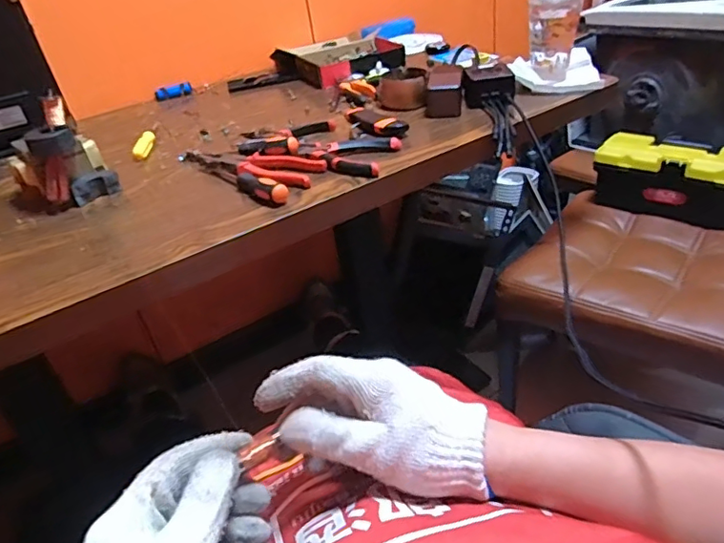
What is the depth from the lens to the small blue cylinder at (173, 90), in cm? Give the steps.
Opposite edges: (154, 95), (192, 87)
Actual span parallel to the image plane: about 7.9 cm
Apparent span = sqrt((192 - 154)^2 + (95 - 87)^2) = 39 px
Focal length: about 540 px
Depth = focal length * actual span / apparent span = 540 * 7.9 / 39 = 109.4 cm
